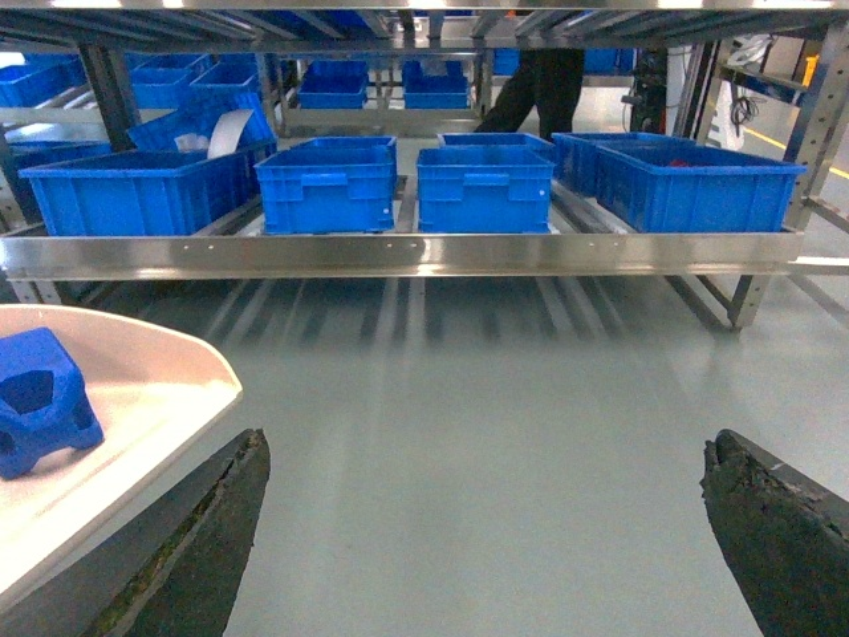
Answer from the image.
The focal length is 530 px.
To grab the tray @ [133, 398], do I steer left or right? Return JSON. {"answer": "left"}
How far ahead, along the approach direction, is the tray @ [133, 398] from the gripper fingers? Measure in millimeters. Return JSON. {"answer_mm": 161}
